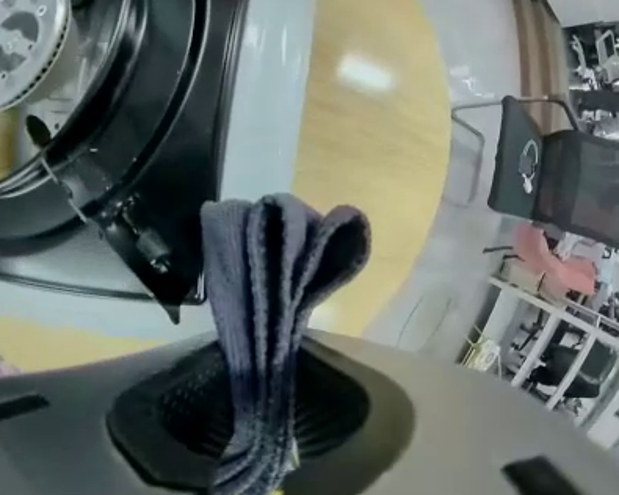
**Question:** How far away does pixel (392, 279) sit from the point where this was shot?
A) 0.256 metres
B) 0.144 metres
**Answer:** A

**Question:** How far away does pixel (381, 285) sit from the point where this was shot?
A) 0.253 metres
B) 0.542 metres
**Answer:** A

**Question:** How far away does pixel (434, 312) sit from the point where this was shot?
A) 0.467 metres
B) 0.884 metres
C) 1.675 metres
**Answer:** C

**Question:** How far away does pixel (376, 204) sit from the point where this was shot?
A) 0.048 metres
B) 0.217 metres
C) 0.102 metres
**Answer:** B

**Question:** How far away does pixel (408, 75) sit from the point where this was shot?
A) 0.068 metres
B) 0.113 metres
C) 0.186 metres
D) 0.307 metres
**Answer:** C

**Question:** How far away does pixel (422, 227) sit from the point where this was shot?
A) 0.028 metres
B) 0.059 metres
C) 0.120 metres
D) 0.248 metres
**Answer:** D

